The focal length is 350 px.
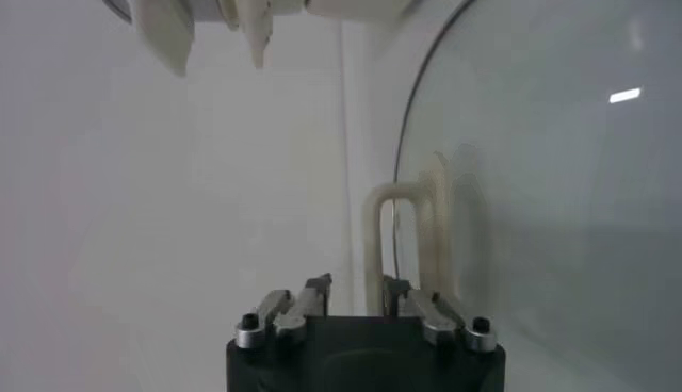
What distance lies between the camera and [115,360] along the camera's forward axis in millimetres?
534

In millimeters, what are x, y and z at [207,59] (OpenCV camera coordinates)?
(-205, -210, 529)

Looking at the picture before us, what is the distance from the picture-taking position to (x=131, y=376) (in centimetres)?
53.9

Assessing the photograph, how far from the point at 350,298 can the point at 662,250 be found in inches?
19.36

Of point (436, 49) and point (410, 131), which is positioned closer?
point (436, 49)

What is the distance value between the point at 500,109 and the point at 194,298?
1.702ft

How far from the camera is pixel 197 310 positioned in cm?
54.8

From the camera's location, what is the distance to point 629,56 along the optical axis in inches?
5.03

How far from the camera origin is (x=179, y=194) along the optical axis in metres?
0.535

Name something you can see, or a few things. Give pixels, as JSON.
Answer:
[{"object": "handle", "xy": [409, 196]}]

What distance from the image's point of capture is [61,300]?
51.8 centimetres

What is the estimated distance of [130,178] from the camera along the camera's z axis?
0.523 meters

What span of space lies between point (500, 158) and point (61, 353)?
659 millimetres

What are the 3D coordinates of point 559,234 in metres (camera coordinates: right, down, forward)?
(0.102, 0.017, 0.163)

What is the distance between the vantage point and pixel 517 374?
198mm

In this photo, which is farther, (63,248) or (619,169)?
(63,248)

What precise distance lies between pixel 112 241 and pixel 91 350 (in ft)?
0.563
